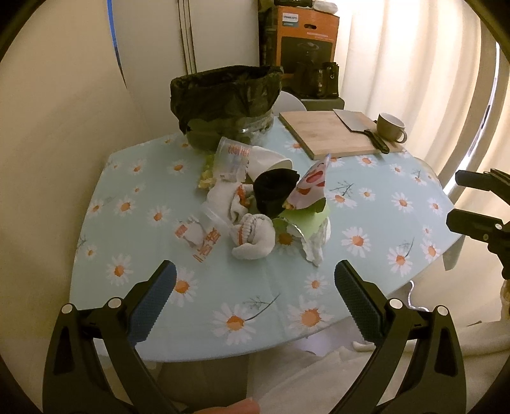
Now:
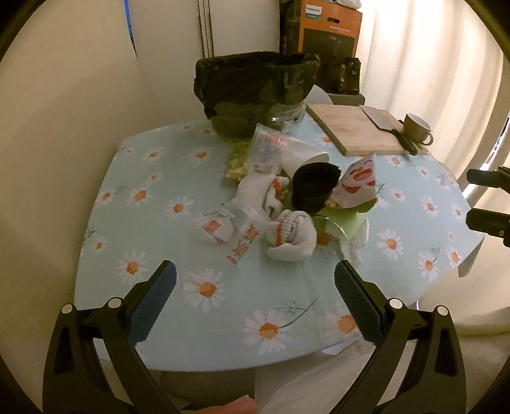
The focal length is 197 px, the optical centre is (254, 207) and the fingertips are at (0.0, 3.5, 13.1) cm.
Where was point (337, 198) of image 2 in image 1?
[292, 200]
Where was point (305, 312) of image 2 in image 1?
[268, 306]
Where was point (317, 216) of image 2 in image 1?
[277, 218]
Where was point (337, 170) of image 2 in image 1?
[296, 175]
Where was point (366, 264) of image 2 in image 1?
[329, 261]
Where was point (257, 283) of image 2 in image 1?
[224, 280]
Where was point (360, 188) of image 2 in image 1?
[311, 190]
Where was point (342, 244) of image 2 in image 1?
[304, 243]
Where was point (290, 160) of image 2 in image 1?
[255, 168]
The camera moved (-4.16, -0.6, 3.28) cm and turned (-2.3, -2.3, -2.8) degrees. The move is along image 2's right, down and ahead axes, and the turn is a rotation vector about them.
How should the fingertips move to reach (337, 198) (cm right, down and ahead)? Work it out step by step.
Match in image 1: (292, 200)
Lens distortion: too large to triangulate
Depth ≈ 23.7 cm
Right of the camera ≈ 10.7 cm
Down from the camera ≈ -1.2 cm
From the fingertips = (right, down, depth) − fingertips = (10.7, -1.2, 23.7) − (0.0, 3.5, 13.1) = (10.7, -4.7, 10.6) cm
Between the fingers? no
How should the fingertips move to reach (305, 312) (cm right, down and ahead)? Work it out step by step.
Match in image 1: (268, 306)
Lens distortion: too large to triangulate
Depth ≈ 22.2 cm
Right of the camera ≈ 6.5 cm
Down from the camera ≈ 13.6 cm
From the fingertips = (right, down, depth) − fingertips = (6.5, 13.6, 22.2) − (0.0, 3.5, 13.1) = (6.5, 10.1, 9.1) cm
Between the fingers? no
